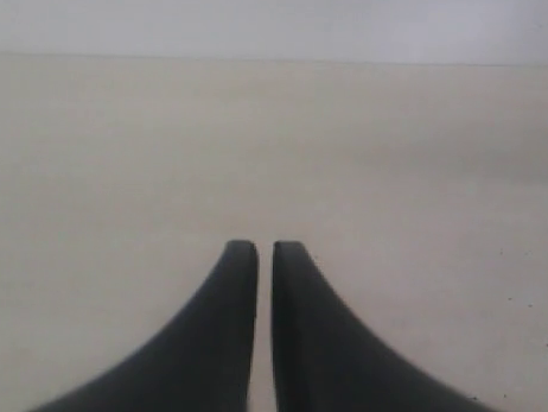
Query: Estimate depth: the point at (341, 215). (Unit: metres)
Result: 0.437 metres.
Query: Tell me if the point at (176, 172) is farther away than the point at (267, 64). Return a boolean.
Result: False
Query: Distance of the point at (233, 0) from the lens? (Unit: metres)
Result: 0.616 metres.
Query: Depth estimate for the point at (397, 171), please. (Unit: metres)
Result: 0.482 metres.
